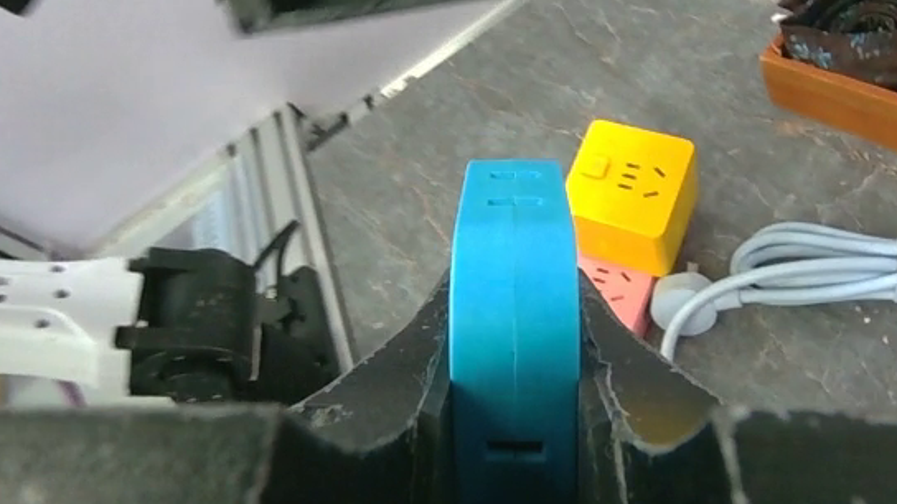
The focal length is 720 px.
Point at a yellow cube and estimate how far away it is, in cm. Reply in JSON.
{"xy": [634, 182], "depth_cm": 37.3}
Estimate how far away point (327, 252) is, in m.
0.581
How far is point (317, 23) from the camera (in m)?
0.175
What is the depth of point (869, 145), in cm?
42.1
